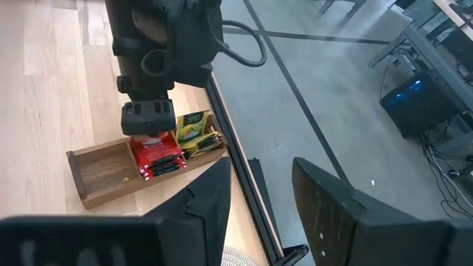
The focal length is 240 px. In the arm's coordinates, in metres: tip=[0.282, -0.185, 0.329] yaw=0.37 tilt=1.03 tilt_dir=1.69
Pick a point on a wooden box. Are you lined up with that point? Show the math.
Wooden box: pixel (102, 163)
Spot straight below the gripper: (156, 261)
Gap right in the picture ≈ -0.116 m
Gap up in the picture ≈ 0.135 m
Picture right, in the arm's axes = (cos(yaw), sin(yaw)) = (cos(0.37), sin(0.37)) = (0.932, 0.362)
Picture up, in the arm's axes = (-sin(yaw), cos(yaw)) = (-0.362, 0.932)
Move = gap right × picture right + gap up × picture up = -0.116 × (0.932, 0.362) + 0.135 × (-0.362, 0.932) = (-0.157, 0.084) m
Goal = tip + move = (0.282, -0.185) + (-0.157, 0.084) = (0.125, -0.101) m
Distance to move = √((-0.157)² + 0.084²) = 0.178 m
Lined up (within 0.02 m)? 0.178 ≥ 0.02, so no
